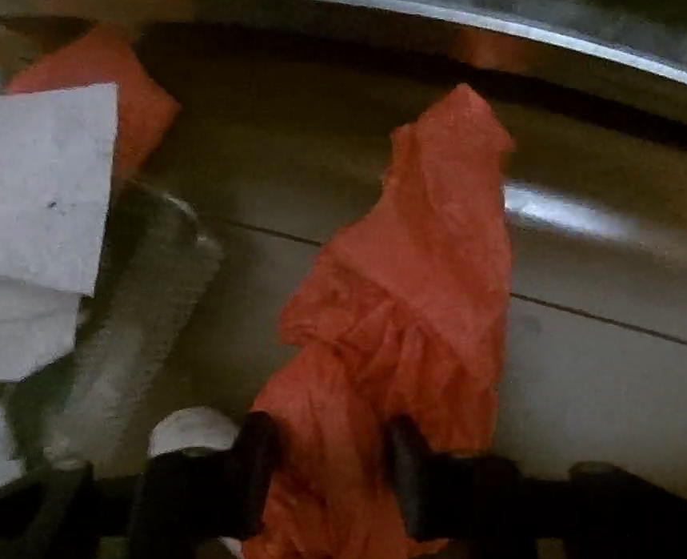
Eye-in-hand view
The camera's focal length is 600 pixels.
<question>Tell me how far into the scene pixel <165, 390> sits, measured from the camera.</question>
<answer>about 11.1in</answer>
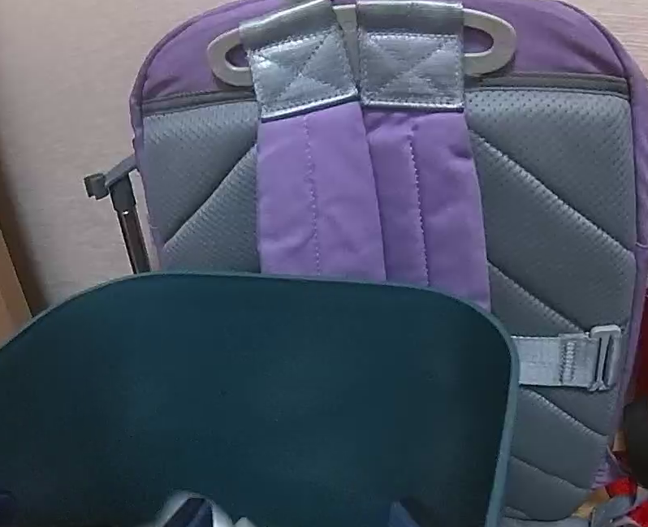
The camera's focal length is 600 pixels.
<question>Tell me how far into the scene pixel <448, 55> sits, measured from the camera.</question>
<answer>about 10.6in</answer>
